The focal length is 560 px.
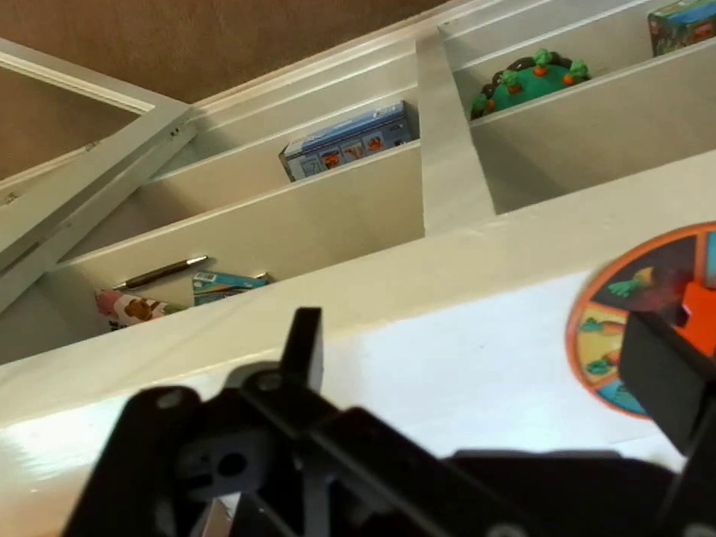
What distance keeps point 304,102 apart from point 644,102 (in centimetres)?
73.6

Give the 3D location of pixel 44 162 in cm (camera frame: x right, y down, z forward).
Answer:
(-72.8, -24.6, 130.4)

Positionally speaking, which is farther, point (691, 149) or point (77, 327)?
point (77, 327)

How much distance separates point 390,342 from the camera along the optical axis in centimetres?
23.1

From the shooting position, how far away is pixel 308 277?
0.933 ft

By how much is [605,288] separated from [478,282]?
0.047 meters

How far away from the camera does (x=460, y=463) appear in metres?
0.095

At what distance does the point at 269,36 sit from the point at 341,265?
3.395 feet

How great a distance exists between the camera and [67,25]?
3.896 feet

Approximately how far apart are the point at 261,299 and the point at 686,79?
48.8 centimetres

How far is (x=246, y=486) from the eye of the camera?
11.7cm

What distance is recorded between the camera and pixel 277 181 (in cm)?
90.5

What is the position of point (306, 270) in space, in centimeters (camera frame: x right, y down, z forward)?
(-6.2, 0.2, 67.3)

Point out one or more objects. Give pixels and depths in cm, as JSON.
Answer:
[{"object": "white countertop", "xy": [422, 373], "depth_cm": 23.9}]

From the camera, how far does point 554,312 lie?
21.9 centimetres

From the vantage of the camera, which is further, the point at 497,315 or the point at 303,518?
the point at 497,315

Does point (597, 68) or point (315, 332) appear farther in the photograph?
point (597, 68)

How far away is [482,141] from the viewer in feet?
1.901
